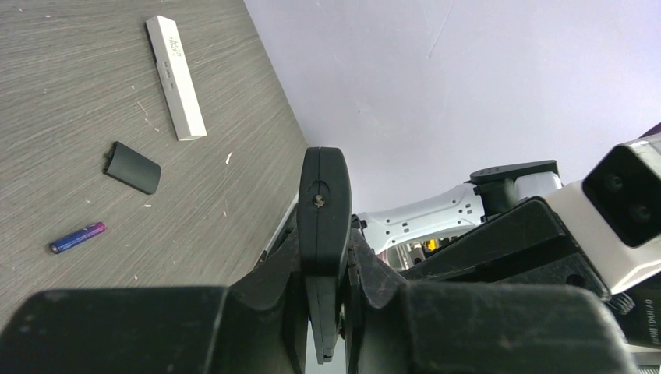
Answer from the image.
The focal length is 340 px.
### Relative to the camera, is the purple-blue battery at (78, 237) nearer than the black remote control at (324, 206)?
no

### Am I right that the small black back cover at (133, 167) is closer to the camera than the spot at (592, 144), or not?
yes

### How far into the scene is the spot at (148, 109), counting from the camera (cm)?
It's about 39.4 centimetres away.

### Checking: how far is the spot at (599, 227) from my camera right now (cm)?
The spot at (599, 227) sits about 17.5 centimetres away.

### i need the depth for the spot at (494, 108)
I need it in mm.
709 millimetres or so.

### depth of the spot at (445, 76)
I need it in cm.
The depth is 69.5 centimetres.

